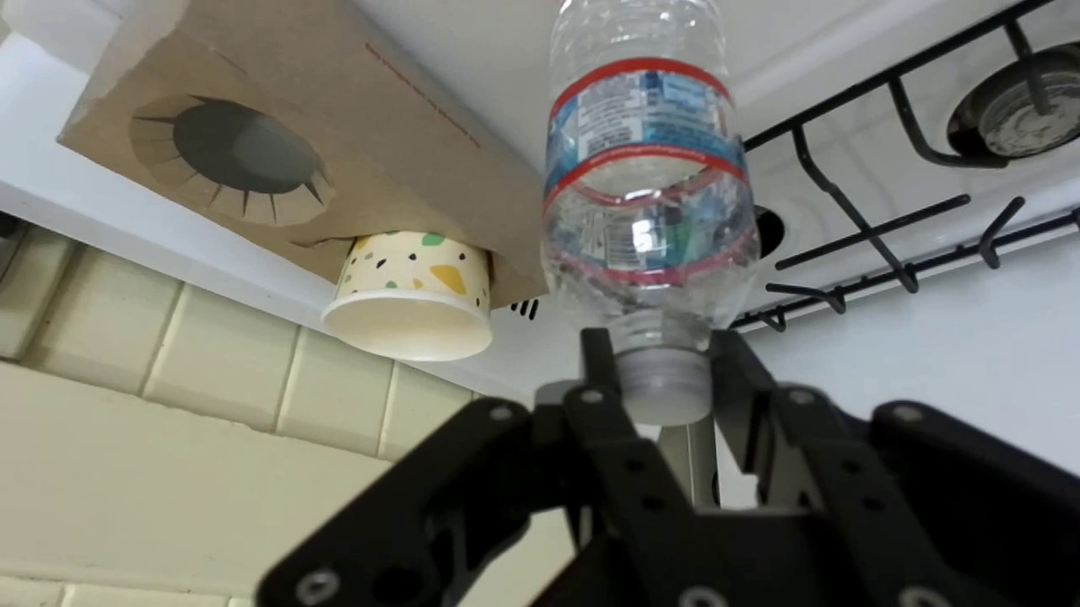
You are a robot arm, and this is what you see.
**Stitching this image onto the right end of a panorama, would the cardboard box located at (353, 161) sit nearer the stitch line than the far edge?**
yes

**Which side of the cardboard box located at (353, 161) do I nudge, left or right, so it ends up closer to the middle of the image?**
left

